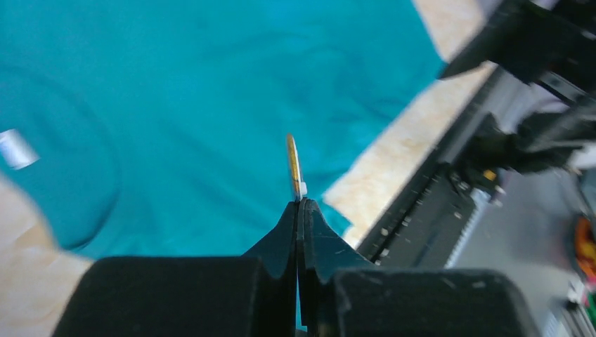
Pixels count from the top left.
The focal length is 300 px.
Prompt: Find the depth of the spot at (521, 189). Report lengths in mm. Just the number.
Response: 644

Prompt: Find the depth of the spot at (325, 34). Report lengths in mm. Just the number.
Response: 402

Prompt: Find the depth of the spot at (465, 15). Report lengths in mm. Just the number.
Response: 594

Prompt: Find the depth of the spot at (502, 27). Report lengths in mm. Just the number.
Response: 228

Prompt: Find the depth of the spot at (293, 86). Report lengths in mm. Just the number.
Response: 369

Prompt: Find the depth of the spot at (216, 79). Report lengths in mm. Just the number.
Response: 319

